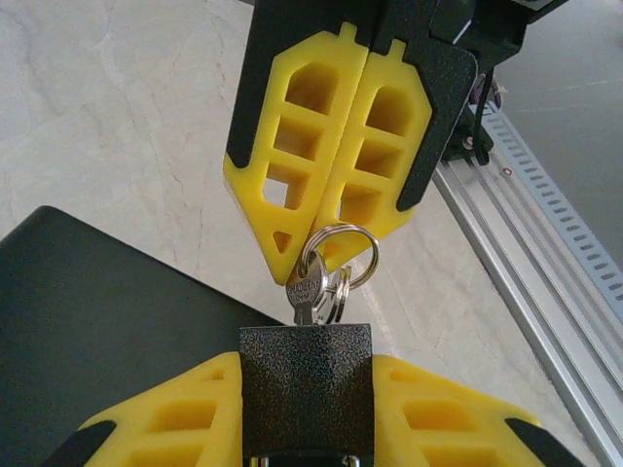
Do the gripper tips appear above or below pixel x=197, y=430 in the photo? above
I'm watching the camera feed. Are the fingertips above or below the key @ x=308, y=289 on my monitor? below
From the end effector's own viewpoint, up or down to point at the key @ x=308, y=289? up
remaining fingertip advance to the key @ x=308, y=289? approximately 17mm
